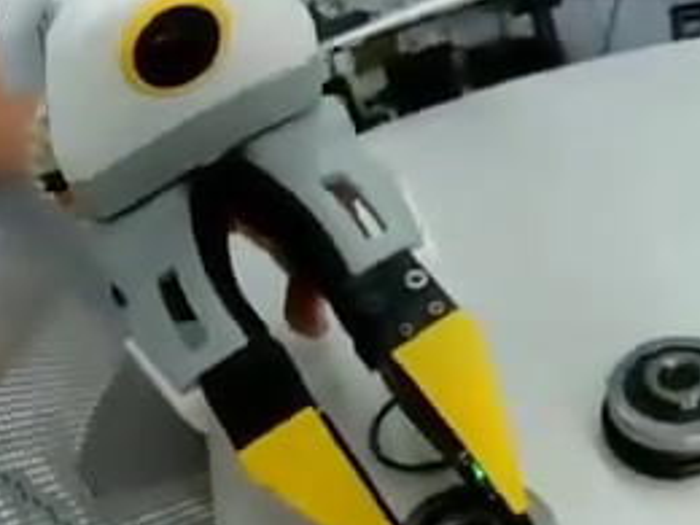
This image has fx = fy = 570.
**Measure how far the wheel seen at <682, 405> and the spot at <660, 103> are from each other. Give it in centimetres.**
36.3cm

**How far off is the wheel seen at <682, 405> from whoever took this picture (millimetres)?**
123mm

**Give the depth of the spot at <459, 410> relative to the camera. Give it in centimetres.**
12.2cm

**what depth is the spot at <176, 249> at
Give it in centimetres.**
15.3cm

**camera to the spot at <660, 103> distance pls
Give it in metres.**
0.401m

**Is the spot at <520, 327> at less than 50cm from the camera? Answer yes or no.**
Yes

